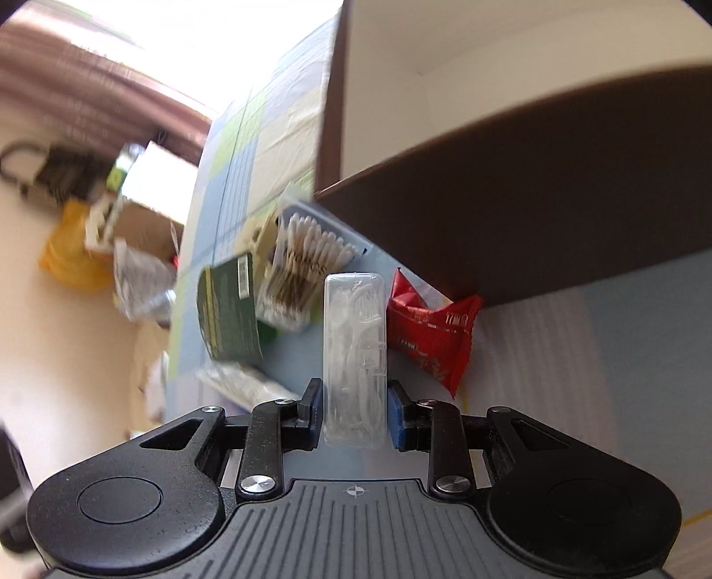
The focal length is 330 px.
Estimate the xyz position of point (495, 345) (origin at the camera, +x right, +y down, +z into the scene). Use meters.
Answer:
(0.075, 0.020, 0.168)

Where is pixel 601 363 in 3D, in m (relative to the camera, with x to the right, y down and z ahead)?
(0.120, 0.027, 0.128)

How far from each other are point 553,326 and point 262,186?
0.363m

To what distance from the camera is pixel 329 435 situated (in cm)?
11.8

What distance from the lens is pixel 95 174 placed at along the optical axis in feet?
4.603

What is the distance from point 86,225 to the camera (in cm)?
111.5

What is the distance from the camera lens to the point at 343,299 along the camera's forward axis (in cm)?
13.9

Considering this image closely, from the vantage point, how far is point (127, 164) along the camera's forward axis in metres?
1.121

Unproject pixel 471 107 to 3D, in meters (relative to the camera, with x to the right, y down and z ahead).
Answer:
(0.088, -0.153, 0.209)

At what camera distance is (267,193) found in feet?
1.226

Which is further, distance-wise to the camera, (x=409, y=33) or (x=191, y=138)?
(x=191, y=138)

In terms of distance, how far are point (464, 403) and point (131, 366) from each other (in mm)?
1772

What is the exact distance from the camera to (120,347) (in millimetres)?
1398

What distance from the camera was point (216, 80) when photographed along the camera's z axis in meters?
1.398

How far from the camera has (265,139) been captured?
1.412 feet

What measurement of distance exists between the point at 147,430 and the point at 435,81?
1485 millimetres

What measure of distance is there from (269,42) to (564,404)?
1933 millimetres

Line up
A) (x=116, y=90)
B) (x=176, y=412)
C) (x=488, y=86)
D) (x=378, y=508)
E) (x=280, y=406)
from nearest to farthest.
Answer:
(x=378, y=508)
(x=280, y=406)
(x=488, y=86)
(x=176, y=412)
(x=116, y=90)

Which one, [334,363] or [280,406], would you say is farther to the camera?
[334,363]

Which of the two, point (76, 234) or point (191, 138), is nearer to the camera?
point (76, 234)

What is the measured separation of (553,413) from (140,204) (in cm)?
128.1

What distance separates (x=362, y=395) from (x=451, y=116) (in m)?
0.217

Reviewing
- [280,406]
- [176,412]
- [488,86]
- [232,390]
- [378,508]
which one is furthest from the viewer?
[176,412]
